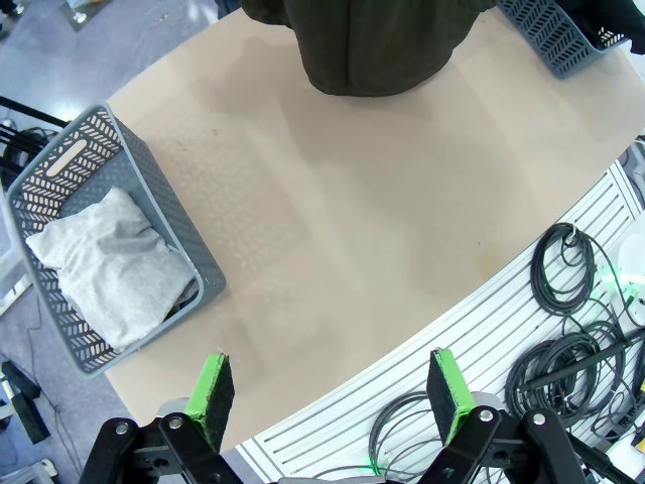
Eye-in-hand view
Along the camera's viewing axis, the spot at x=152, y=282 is 41.6cm out.
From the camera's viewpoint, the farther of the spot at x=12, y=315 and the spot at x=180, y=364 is the spot at x=12, y=315.
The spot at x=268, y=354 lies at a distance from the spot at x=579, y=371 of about 64.8cm.
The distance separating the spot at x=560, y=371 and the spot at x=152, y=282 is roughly 72.1cm.
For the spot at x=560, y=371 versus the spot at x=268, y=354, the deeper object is the spot at x=560, y=371.
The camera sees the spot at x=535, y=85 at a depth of 50.9cm.
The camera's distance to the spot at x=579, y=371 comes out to 60.6cm.
